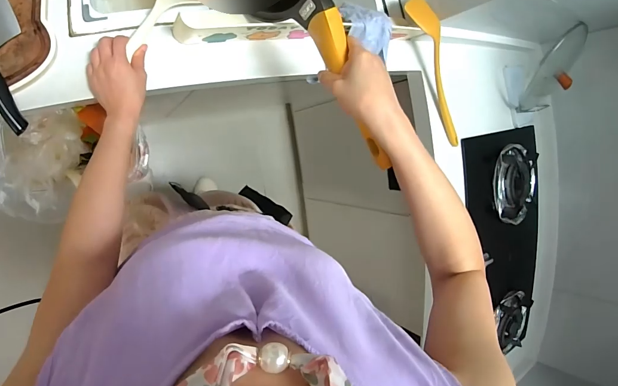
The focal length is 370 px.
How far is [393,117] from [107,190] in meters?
0.334

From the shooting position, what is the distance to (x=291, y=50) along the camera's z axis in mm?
573

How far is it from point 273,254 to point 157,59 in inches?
13.92

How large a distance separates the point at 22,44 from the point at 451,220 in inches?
23.58

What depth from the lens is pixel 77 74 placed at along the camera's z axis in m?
0.429

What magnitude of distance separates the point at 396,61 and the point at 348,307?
599 mm

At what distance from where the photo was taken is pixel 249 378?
7.86 inches

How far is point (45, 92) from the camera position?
1.319 feet

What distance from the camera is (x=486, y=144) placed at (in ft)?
2.985

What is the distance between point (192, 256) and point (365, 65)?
0.865ft

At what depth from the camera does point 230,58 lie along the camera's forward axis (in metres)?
0.543

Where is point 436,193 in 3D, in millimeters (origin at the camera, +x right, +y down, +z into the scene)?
(141, 2, 386)

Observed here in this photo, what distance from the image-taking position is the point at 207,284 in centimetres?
28.6

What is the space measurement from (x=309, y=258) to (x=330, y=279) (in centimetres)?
3.1

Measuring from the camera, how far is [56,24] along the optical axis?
0.402 m

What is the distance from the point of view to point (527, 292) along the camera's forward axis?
3.521ft

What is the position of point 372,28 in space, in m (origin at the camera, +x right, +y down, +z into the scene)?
(0.118, -0.268, 0.568)

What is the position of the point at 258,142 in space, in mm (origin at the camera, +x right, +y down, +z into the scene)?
(-195, -196, 1411)
